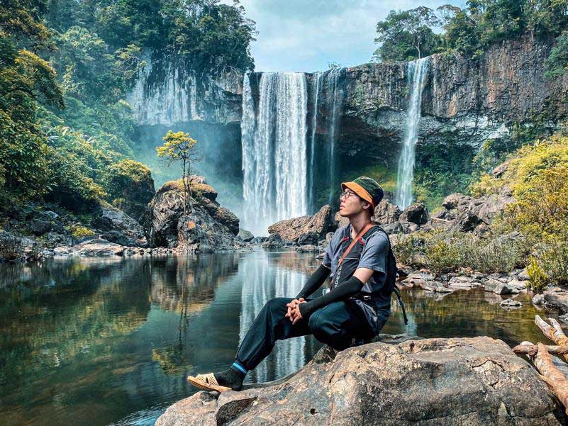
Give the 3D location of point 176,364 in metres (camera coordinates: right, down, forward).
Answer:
(-1.18, 1.67, 4.21)

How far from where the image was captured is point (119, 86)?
1685 inches

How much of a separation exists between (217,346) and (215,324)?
1126 mm

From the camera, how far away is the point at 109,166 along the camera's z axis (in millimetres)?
31586

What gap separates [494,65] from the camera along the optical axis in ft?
116

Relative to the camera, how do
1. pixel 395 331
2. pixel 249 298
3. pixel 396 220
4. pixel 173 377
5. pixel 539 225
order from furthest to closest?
pixel 396 220 > pixel 539 225 > pixel 249 298 > pixel 395 331 > pixel 173 377

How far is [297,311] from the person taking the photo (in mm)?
2556

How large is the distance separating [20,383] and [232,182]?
4591 cm

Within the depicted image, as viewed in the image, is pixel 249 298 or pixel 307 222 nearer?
pixel 249 298

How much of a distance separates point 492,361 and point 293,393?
1.20 meters

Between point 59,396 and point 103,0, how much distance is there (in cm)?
5283

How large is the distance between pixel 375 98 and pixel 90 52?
3069cm

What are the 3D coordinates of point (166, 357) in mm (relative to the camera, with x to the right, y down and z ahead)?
(-1361, 1674, 4431)

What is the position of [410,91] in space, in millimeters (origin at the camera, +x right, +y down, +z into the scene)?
(12692, -12253, 38191)

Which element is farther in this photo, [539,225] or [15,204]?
[15,204]

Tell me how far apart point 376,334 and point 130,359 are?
3008mm

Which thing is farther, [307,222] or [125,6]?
[125,6]

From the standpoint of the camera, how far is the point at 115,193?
32207 millimetres

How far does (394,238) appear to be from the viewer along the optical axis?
17.7 metres

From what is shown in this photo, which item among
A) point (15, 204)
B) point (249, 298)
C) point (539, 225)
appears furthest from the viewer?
point (15, 204)

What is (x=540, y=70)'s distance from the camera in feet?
110

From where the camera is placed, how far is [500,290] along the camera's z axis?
885 cm

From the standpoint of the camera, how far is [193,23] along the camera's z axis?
43.6 metres
